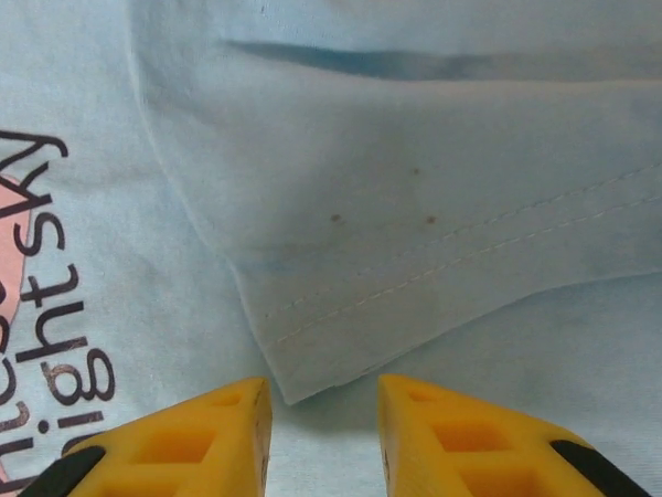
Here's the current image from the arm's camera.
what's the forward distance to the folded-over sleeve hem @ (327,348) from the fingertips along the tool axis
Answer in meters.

0.011 meters

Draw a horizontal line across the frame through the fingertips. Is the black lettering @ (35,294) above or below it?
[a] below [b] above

[b]

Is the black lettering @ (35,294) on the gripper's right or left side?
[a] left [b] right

[a]

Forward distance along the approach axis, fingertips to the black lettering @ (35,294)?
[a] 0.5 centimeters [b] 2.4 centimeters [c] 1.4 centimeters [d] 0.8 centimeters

[b]

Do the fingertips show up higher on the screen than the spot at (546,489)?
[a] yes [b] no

[a]

